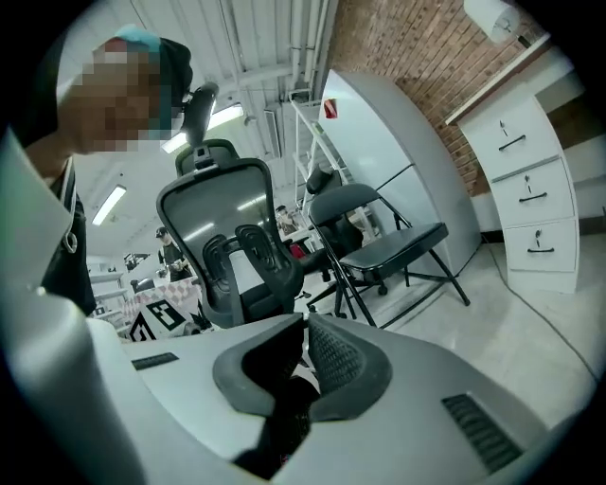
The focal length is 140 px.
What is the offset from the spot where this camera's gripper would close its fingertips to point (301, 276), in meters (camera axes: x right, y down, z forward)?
(-0.018, 0.099, 0.550)

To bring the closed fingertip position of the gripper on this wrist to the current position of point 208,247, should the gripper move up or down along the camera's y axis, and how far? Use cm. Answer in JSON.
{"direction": "up", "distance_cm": 3.6}

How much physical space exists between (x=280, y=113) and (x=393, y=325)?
289.1 centimetres

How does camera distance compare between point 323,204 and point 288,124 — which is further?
point 288,124

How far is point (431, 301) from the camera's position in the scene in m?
0.579

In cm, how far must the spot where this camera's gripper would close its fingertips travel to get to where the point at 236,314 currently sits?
50.6

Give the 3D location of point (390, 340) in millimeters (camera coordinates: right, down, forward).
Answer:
(48, 55, 65)

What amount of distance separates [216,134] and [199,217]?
245.3 cm

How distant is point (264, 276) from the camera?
0.547 meters

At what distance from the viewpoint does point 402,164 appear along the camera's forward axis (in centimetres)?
60.4

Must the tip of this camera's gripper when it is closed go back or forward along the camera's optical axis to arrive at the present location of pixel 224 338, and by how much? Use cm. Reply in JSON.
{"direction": "back", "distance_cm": 4.2}

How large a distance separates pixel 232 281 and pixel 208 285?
0.491 feet

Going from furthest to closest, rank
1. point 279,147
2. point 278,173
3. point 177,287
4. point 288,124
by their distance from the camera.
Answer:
point 278,173
point 279,147
point 288,124
point 177,287

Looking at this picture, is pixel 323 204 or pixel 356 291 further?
pixel 323 204

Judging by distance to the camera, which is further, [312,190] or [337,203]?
[312,190]

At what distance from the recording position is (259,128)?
2.179 metres

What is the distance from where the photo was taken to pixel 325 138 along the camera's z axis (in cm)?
123.2

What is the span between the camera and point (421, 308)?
0.584 m

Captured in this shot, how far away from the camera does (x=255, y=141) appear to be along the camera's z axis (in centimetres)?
246.1

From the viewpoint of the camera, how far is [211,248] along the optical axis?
55.4 cm

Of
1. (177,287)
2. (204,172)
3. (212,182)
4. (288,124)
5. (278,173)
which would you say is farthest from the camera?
(278,173)

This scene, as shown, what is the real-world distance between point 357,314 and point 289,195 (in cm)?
408.9

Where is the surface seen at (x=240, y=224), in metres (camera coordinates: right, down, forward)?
(-0.299, -0.090, 0.607)

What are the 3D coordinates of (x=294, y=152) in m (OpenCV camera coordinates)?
(-0.290, -2.076, 2.881)

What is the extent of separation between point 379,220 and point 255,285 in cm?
96.9

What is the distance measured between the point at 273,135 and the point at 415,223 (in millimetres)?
2722

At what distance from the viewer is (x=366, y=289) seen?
1085mm
